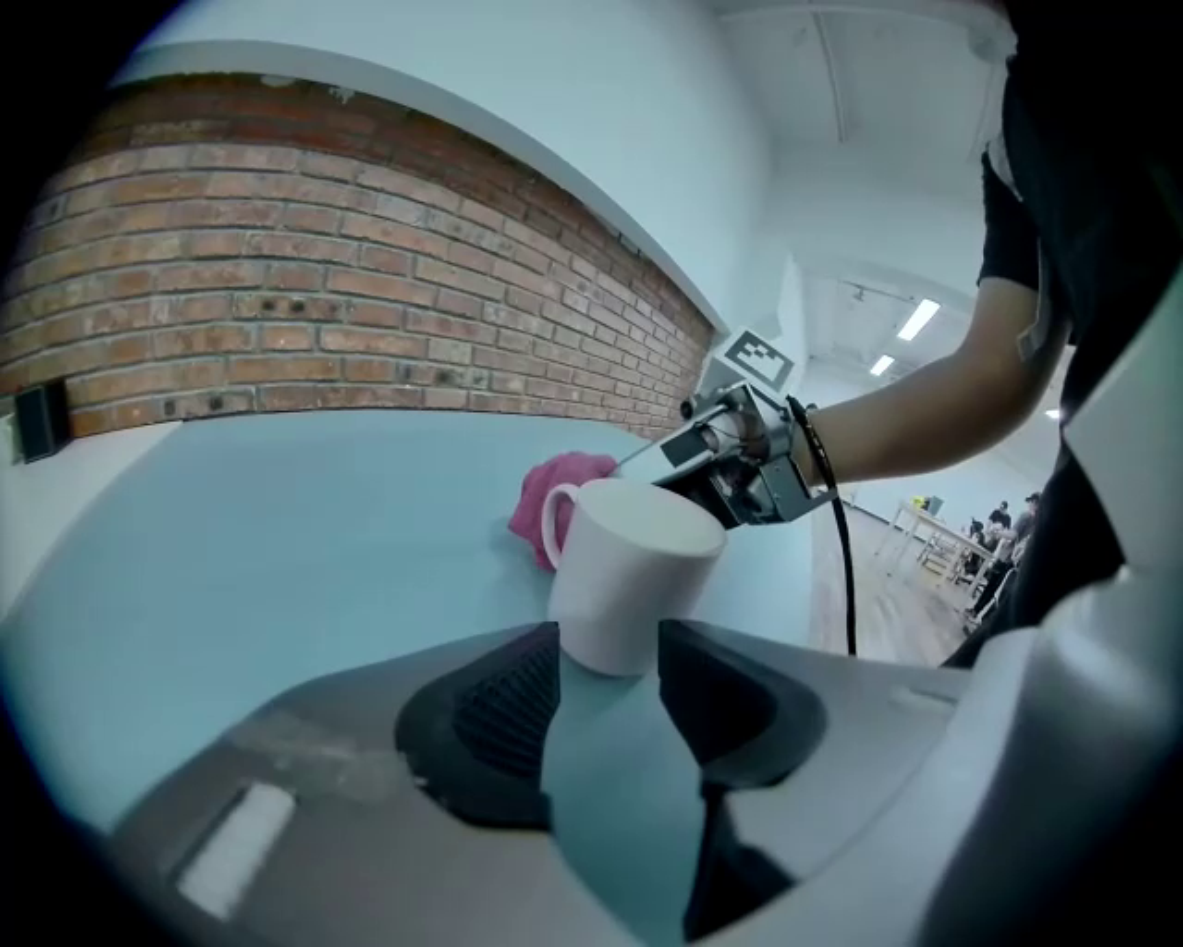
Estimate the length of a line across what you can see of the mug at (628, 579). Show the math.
Actual size ≈ 6.6 cm
Opposite edges: (563, 547), (687, 609)
Size in pixels = √((687 - 563)² + (609 - 547)²) = 139 px
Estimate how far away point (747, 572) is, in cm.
27.7
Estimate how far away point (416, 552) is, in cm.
19.1
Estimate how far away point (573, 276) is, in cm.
72.5
